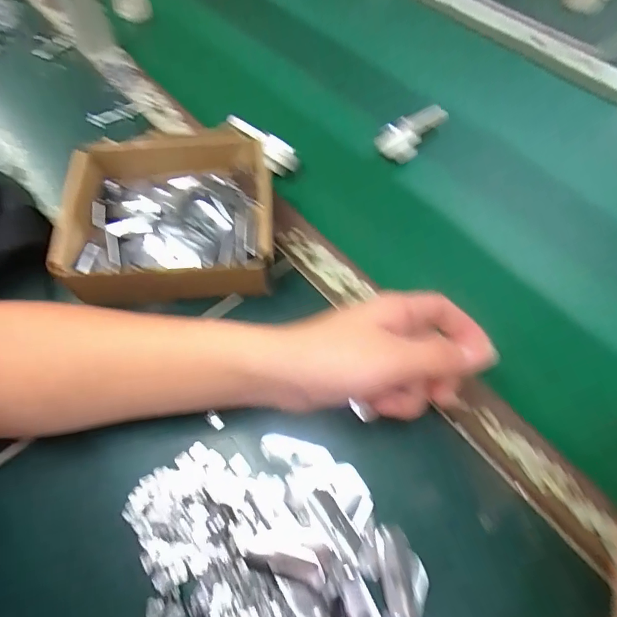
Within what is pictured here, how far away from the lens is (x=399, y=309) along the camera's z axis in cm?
29.0

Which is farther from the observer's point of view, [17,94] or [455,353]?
[17,94]

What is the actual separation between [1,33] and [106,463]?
56.7cm

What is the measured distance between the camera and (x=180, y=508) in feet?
0.980

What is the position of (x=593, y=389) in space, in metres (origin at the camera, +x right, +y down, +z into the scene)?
(0.227, 0.064, 0.348)

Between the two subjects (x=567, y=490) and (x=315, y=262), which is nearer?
(x=567, y=490)

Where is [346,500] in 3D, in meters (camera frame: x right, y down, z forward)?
(0.026, 0.132, 0.302)

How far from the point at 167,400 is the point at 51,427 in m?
0.085

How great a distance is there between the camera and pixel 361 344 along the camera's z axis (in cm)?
27.0

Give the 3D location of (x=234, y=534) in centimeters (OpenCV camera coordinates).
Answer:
(-4.9, 14.8, 28.7)

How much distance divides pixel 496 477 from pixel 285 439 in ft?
0.494

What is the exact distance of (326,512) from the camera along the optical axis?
0.970 feet

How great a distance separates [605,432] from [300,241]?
11.52 inches

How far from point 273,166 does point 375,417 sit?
277 millimetres

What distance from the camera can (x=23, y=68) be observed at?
1.775 ft

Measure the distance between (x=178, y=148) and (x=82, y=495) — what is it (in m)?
0.303

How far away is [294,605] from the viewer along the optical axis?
267mm

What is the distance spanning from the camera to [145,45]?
2.085 ft

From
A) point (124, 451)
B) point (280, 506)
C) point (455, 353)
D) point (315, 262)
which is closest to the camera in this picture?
point (455, 353)

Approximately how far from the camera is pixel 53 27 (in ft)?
1.888

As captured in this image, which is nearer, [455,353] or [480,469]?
[455,353]

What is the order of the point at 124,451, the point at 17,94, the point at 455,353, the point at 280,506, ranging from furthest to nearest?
the point at 17,94 > the point at 124,451 > the point at 280,506 > the point at 455,353

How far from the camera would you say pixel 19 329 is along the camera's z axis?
11.02 inches
